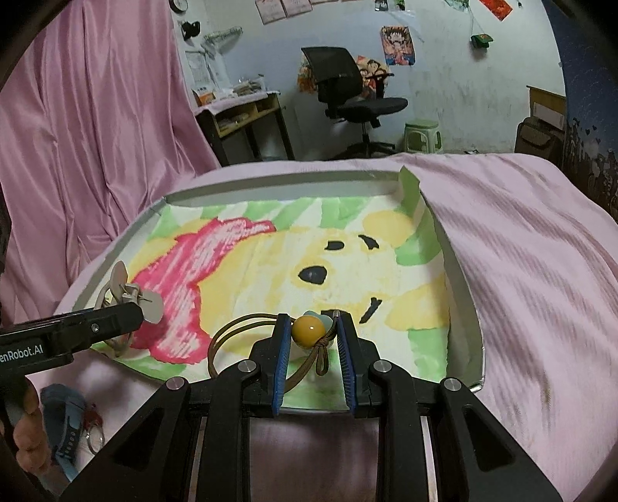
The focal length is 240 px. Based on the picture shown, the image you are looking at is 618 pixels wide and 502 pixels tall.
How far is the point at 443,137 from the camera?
1555 mm

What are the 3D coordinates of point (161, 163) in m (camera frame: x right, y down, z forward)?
(-0.573, -0.374, 0.724)

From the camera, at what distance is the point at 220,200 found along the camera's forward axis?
301 millimetres

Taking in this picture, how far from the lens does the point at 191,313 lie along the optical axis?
0.174m

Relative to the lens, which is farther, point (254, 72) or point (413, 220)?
point (254, 72)

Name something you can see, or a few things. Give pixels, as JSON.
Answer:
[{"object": "beaded hair tie", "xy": [308, 332]}]

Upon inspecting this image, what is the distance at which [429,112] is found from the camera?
1.454m

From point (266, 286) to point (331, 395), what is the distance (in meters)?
0.101

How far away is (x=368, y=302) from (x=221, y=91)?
1.586m

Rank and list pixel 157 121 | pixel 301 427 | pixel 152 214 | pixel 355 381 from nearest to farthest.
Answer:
1. pixel 355 381
2. pixel 301 427
3. pixel 152 214
4. pixel 157 121

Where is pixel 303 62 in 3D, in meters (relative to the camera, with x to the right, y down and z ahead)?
(-0.057, -1.517, 1.352)

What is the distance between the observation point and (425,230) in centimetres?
18.8

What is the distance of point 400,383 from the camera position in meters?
0.064

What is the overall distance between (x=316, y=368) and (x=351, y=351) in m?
0.040

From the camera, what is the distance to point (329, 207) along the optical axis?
0.852 feet

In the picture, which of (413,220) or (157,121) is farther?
(157,121)

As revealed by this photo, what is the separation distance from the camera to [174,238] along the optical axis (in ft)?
0.860

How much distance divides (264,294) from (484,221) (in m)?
0.218
